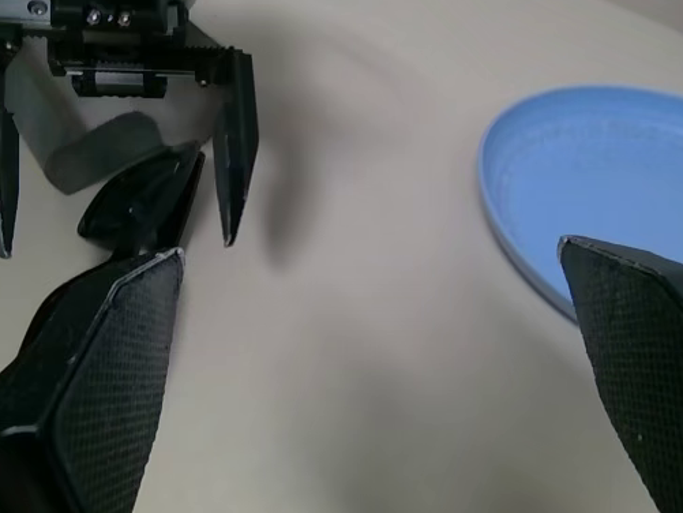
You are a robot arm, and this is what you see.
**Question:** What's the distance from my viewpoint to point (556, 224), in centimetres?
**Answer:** 26.4 cm

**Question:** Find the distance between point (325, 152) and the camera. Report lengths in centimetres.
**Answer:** 29.0 cm

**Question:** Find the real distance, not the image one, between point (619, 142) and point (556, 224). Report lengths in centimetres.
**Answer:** 9.0 cm

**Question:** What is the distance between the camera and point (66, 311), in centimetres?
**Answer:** 6.8 cm

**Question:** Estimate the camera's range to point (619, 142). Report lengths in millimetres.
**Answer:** 313 mm

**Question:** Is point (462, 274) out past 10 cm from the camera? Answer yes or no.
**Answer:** yes

